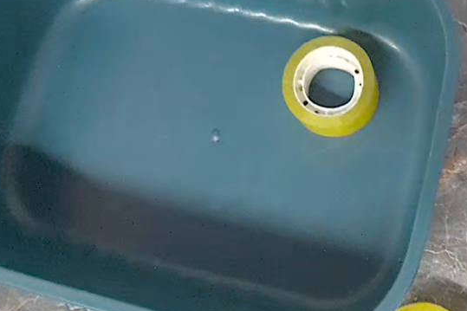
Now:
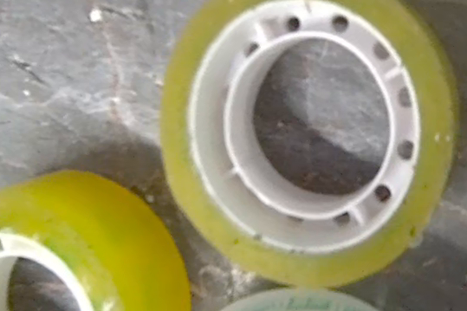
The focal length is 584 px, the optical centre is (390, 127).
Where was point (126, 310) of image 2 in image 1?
out of view
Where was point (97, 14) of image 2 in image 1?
out of view
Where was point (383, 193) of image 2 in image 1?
out of view
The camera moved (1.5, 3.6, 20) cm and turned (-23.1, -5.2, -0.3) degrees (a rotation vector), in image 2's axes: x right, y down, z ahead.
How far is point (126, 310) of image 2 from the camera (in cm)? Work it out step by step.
Match in image 1: out of view, so can't triangulate
Depth by eye ≈ 9.7 cm
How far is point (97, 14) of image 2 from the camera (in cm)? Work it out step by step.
Match in image 1: out of view, so can't triangulate
Depth by eye ≈ 11.0 cm
